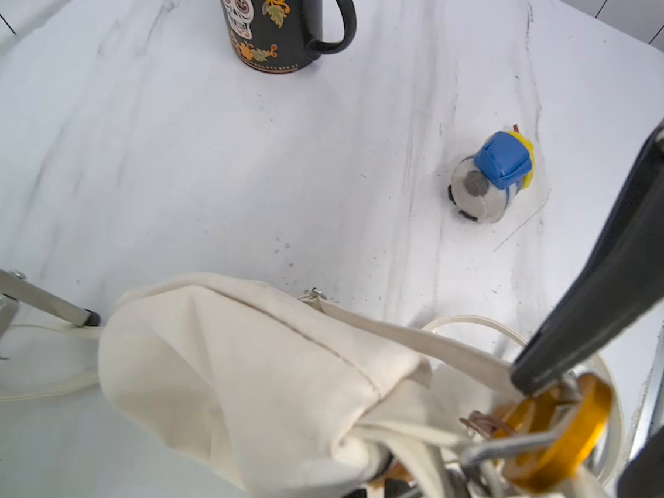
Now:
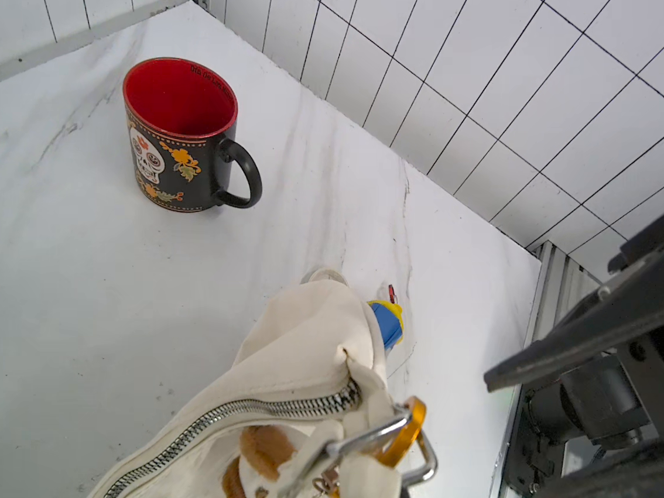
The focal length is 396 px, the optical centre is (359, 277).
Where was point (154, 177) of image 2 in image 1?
[246, 29]
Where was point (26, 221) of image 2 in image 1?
[143, 99]
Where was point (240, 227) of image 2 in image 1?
[340, 82]
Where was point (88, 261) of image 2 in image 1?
[199, 130]
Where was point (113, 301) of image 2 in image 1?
[225, 165]
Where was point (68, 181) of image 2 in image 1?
[172, 58]
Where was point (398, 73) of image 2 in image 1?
out of view
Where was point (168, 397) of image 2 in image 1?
[285, 250]
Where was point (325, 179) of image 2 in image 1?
[428, 19]
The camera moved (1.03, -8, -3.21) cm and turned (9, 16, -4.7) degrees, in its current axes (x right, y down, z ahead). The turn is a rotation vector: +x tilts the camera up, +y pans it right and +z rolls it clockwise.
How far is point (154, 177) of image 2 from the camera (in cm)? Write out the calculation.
In image 1: (246, 29)
Lens distortion: small, but non-square pixels can throw off triangulation
Depth by eye ≈ 40.1 cm
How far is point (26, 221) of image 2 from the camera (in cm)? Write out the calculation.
In image 1: (143, 99)
Lens distortion: small, but non-square pixels can throw off triangulation
Depth by eye ≈ 37.8 cm
